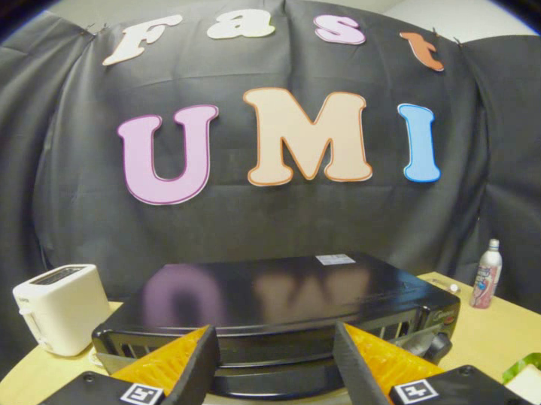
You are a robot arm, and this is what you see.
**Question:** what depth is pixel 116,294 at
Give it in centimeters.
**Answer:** 61.0cm

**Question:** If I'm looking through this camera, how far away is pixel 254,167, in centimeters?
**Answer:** 63.6cm

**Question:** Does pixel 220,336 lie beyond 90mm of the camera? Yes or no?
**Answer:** yes

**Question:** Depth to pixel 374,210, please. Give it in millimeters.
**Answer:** 677mm

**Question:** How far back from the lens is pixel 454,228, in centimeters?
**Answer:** 70.5cm

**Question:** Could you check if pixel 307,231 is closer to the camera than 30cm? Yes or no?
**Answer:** no

